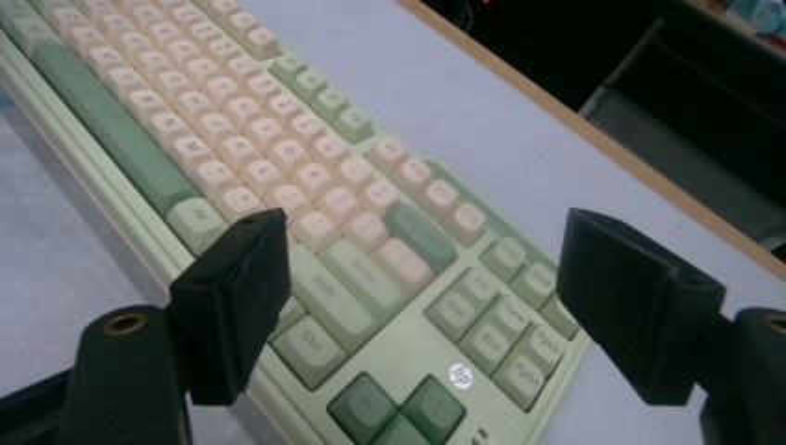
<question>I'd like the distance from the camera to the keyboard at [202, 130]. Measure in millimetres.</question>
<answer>approximately 196 millimetres</answer>
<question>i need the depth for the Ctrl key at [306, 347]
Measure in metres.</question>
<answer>approximately 0.145 metres</answer>
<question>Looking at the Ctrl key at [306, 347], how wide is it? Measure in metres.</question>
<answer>approximately 0.021 metres</answer>
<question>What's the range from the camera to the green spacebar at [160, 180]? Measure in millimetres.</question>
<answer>approximately 169 millimetres</answer>
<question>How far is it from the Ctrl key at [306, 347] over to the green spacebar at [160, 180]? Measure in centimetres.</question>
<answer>approximately 9.5 centimetres</answer>
